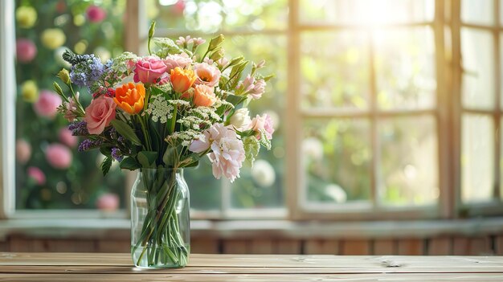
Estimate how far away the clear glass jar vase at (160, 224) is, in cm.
175.8
